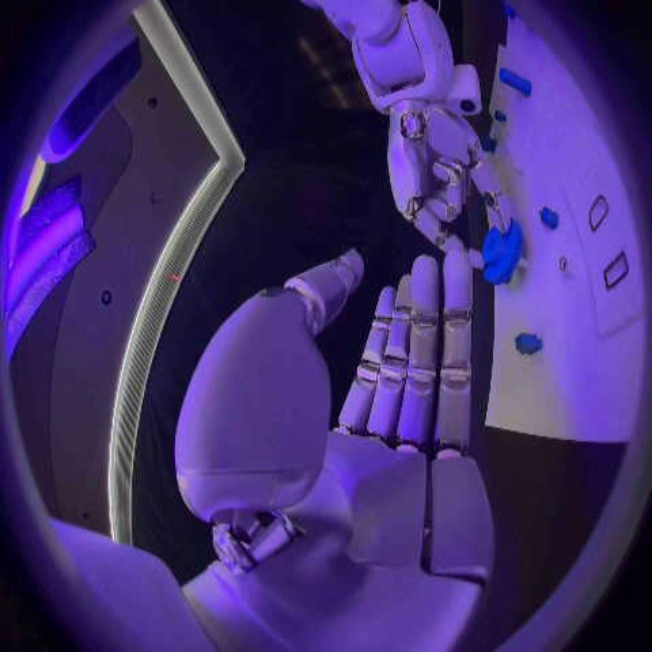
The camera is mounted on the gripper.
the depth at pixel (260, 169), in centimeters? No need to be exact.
~120 centimeters.
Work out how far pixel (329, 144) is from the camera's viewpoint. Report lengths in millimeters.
~994 millimeters.
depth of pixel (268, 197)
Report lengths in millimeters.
~1040 millimeters.
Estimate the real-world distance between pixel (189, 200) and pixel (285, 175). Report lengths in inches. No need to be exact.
~31 inches.
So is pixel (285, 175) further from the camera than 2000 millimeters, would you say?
No.
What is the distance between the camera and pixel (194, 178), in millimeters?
~1029 millimeters.
